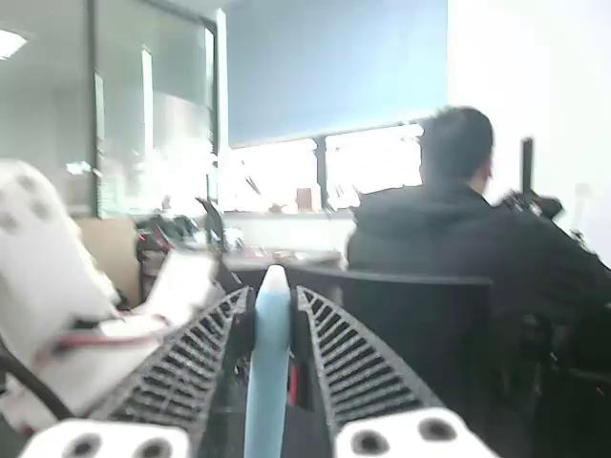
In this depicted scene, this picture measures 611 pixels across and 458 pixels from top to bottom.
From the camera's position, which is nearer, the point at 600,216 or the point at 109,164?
the point at 600,216

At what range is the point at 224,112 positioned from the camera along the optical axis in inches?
110.12

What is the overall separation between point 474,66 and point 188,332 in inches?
75.56

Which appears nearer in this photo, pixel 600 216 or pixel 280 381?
pixel 280 381

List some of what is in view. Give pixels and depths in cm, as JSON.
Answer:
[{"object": "pale blue pen", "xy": [271, 372], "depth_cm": 12.9}]

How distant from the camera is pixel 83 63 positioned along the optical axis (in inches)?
95.82

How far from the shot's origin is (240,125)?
106.80 inches

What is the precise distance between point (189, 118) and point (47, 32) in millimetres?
869

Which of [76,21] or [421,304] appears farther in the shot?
[76,21]

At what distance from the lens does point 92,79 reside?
2.46 meters

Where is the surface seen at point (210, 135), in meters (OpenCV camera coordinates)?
(-0.595, -0.587, 2.876)

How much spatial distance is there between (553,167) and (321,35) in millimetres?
1352

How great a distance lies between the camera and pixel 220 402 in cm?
9.2

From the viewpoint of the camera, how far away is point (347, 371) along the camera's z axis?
0.303 ft

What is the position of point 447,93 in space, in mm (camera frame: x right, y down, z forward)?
(620, -546, 1833)

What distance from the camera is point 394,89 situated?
6.681ft

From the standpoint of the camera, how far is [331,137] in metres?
2.27

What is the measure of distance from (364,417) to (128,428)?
41mm
